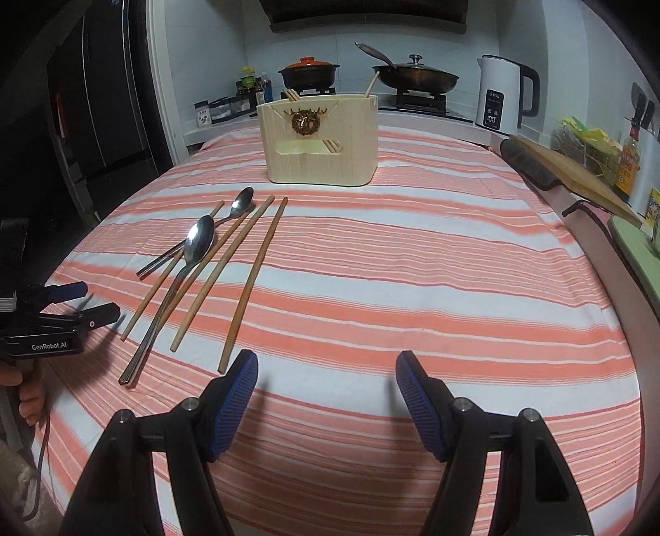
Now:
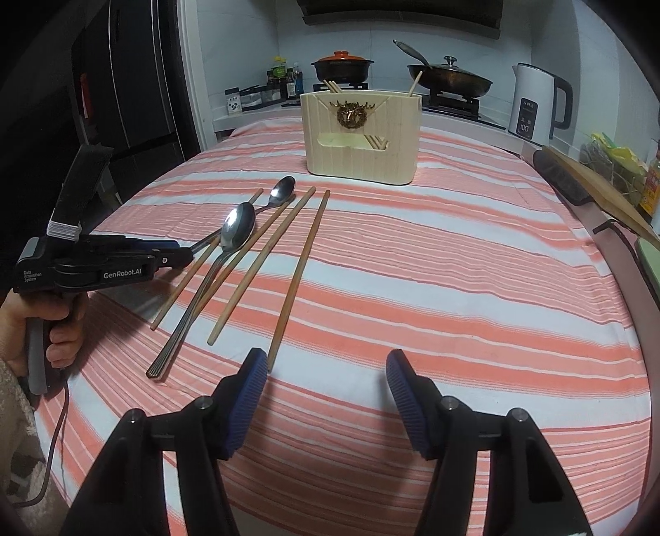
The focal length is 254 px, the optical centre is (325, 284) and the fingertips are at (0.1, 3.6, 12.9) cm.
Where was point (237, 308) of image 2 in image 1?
[197, 316]
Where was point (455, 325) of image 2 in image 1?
[405, 320]
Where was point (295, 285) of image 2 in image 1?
[247, 291]
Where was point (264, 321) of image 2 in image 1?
[221, 327]
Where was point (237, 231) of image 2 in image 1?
[198, 244]
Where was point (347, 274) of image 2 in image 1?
[298, 278]
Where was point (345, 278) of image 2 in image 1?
[296, 281]
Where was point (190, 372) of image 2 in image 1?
[156, 377]
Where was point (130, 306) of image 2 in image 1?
[103, 320]
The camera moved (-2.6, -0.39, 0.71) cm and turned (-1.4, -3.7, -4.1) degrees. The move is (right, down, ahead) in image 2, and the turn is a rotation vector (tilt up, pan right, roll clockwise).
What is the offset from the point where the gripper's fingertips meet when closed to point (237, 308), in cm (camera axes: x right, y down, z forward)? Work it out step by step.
Same point in image 1: (197, 316)
Lens distortion: too large to triangulate
Estimated depth ≈ 18.4 cm
Right of the camera ≈ -6.7 cm
Down from the camera ≈ 1.8 cm
Offset = (right, down, depth) − fingertips = (-6.7, 1.8, 18.4) − (0.1, 3.6, 12.9) = (-6.8, -1.8, 5.5) cm
Between the fingers? no
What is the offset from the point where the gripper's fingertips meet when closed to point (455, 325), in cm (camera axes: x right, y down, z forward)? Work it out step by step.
Same point in image 1: (405, 320)
Lens distortion: too large to triangulate
Estimated depth ≈ 16.0 cm
Right of the camera ≈ 9.1 cm
Down from the camera ≈ 2.9 cm
Offset = (right, down, depth) − fingertips = (9.1, 2.9, 16.0) − (0.1, 3.6, 12.9) = (9.0, -0.7, 3.1) cm
Between the fingers? no
